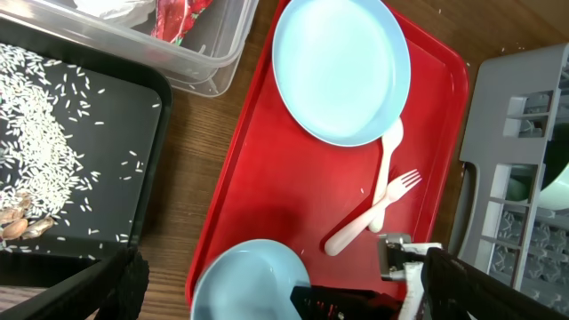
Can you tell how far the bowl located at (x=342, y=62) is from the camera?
34.5 centimetres or so.
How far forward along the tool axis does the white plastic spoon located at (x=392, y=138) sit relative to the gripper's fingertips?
27.3 centimetres in the pointing direction.
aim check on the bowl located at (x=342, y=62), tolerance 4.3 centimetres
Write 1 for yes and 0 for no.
0
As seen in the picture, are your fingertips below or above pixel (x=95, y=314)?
In the picture, the fingertips are above pixel (x=95, y=314).
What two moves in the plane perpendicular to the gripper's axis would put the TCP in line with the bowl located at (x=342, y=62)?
The alignment correction needed for the bowl located at (x=342, y=62) in the gripper frame is 6.8 centimetres to the right and 2.6 centimetres up.
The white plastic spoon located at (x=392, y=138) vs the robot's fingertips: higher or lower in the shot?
The white plastic spoon located at (x=392, y=138) is higher in the shot.
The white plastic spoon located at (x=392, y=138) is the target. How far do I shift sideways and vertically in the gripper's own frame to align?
You'd move 13.7 centimetres to the right and 6.4 centimetres down.
